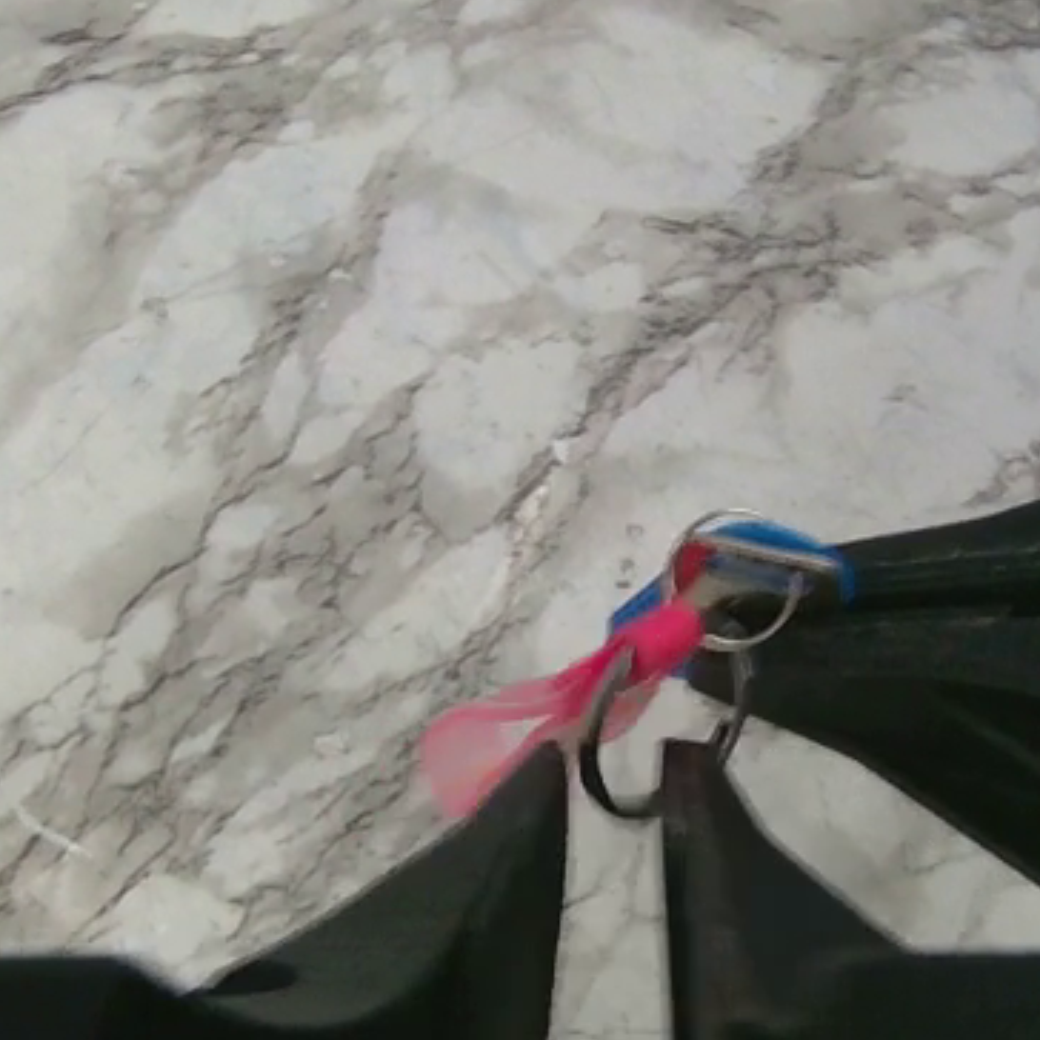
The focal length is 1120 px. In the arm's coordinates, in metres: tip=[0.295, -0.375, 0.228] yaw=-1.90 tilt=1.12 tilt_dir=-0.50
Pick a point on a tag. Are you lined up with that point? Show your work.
Tag: at (752, 547)
Where the gripper would land if it went straight down: (423, 827)
Gap right in the picture ≈ 0.015 m
Gap up in the picture ≈ 0.027 m
Picture right, in the arm's axes = (cos(yaw), sin(yaw)) = (cos(-1.90), sin(-1.90)) = (-0.323, -0.946)
Picture up, in the arm's axes = (-sin(yaw), cos(yaw)) = (0.946, -0.323)
Move = gap right × picture right + gap up × picture up = 0.015 × (-0.323, -0.946) + 0.027 × (0.946, -0.323) = (0.021, -0.023) m
Target = tip + move = (0.295, -0.375) + (0.021, -0.023) = (0.316, -0.398) m
Distance to move = √(0.021² + (-0.023)²) = 0.031 m
Lined up (within 0.02 m)? 0.031 ≥ 0.02, so no
